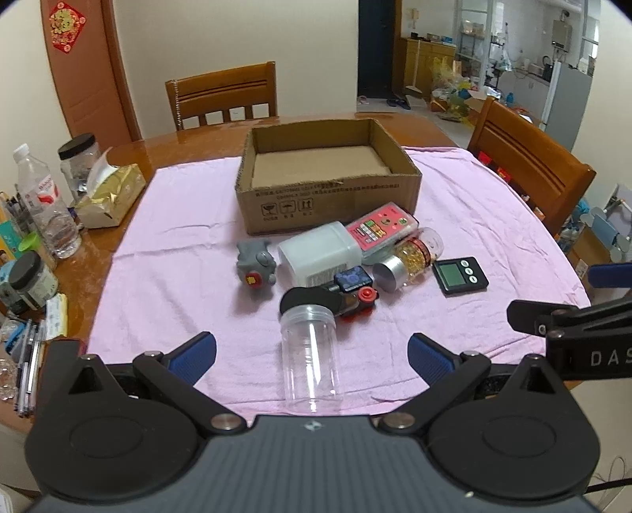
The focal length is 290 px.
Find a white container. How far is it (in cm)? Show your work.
Location: (323, 251)
Edges: (288, 268), (355, 241)
Size in pixels = √((355 - 288)² + (268 - 241)²) = 72 px
Actual size ≈ 8.3 cm
Depth = focal length × actual size / size in pixels = 290 × 8.3 / 72 = 33.4 cm
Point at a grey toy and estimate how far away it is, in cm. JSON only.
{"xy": [255, 262], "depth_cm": 30.6}
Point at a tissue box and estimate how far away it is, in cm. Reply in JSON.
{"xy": [115, 196], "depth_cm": 42.5}
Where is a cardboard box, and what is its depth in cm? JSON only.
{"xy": [358, 155], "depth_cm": 53.9}
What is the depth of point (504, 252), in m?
0.369
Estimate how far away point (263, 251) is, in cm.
31.4
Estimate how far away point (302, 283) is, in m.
0.321
